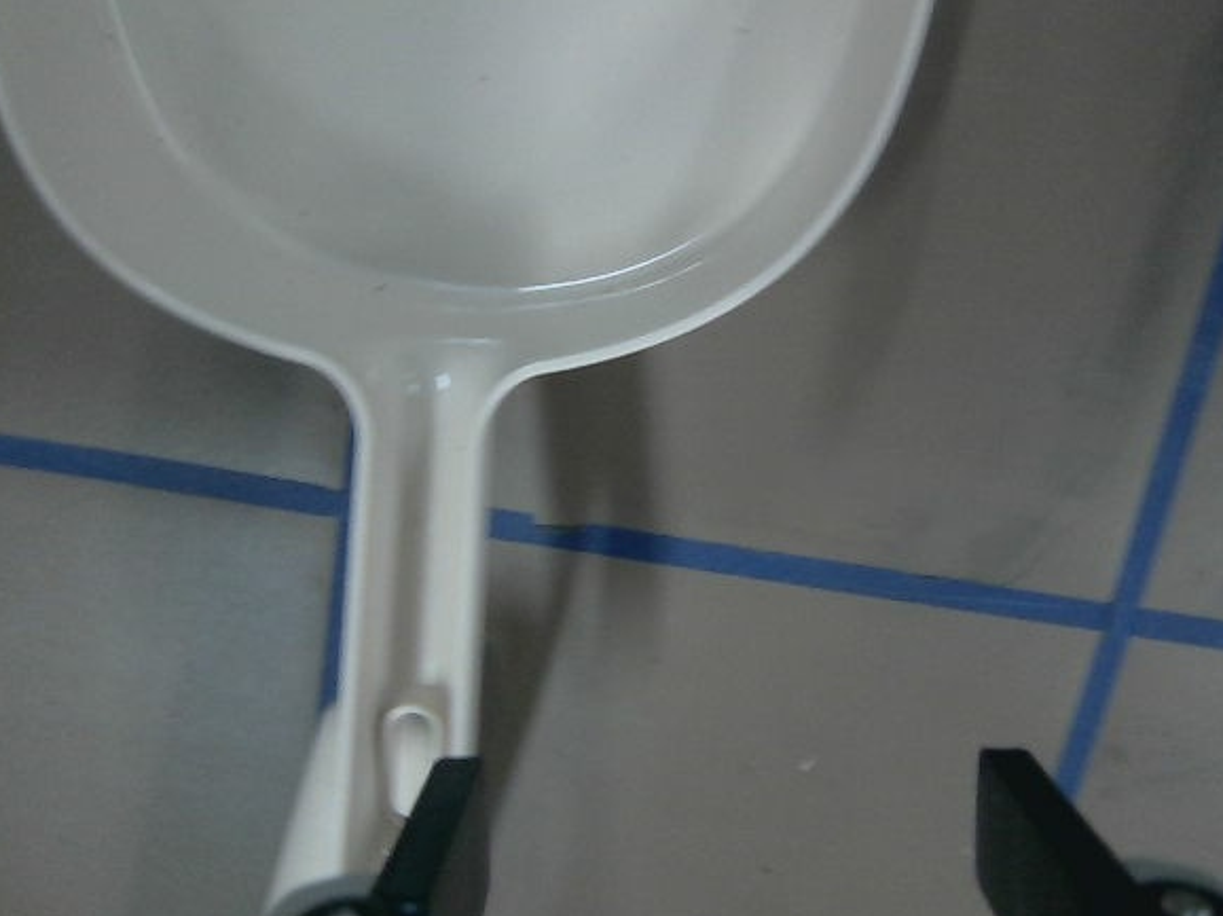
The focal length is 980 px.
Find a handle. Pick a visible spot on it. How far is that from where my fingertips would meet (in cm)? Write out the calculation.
Where the fingertips would meet: pixel (731, 792), depth ≈ 16.0 cm
Handle: pixel (403, 711), depth ≈ 23.0 cm
Ahead = object depth - fingertip depth = 23.0 - 16.0 = 7.0 cm
Right of the fingertips ≈ -7.1 cm
Down from the fingertips ≈ 0.6 cm
Straight-line distance = sqrt(ahead^2 + right^2 + down^2) = sqrt(7.0^2 + (-7.1)^2 + 0.6^2) = 10.0 cm
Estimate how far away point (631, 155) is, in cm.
27.2
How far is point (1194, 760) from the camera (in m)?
0.324
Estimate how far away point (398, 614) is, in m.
0.231
